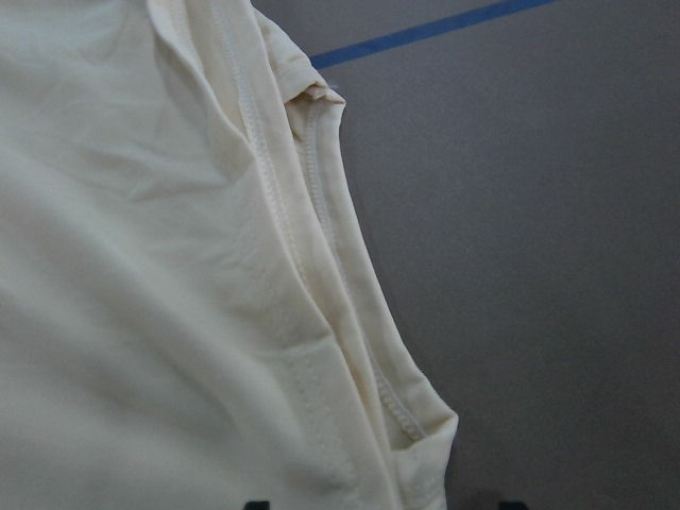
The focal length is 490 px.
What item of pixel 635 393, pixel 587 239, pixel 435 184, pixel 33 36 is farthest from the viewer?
pixel 33 36

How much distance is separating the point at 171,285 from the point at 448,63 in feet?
0.541

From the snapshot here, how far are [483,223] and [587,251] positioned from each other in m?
0.039

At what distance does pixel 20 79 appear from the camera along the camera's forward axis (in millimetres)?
261

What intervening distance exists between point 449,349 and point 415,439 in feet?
0.111

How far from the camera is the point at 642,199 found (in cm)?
19.3

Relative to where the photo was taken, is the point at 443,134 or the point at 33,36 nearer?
the point at 443,134

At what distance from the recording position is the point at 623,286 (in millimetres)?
179

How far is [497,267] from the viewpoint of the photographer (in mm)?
188

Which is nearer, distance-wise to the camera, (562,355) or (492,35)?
(562,355)

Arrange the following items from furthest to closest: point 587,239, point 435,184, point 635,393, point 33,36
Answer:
point 33,36 → point 435,184 → point 587,239 → point 635,393

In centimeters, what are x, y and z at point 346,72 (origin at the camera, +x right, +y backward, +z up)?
(0.3, -24.4, 9.0)

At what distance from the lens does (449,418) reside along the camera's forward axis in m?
0.165

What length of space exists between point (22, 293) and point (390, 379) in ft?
0.508

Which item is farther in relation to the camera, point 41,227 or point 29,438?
point 41,227

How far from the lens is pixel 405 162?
0.216 metres

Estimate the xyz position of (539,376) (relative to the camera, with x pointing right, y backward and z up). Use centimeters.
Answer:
(6.8, -16.9, -4.2)

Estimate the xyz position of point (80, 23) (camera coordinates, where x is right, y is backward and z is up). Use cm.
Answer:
(-14.8, -27.7, 13.0)

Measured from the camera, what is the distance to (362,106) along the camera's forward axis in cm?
23.4

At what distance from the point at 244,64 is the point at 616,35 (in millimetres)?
179

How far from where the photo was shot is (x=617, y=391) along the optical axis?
163 millimetres

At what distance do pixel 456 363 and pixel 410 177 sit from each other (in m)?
0.082

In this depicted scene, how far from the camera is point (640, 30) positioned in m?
0.232
